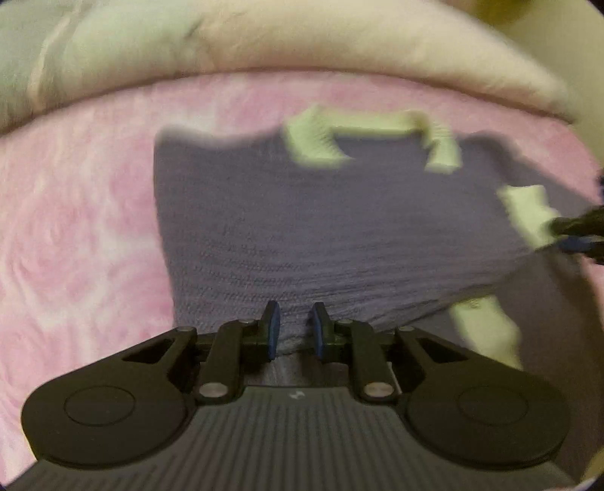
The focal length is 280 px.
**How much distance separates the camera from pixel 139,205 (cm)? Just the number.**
19.5

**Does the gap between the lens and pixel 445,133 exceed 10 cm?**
yes

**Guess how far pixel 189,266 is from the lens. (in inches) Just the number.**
6.1

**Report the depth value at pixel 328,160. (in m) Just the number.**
0.230

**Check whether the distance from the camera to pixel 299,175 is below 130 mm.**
no

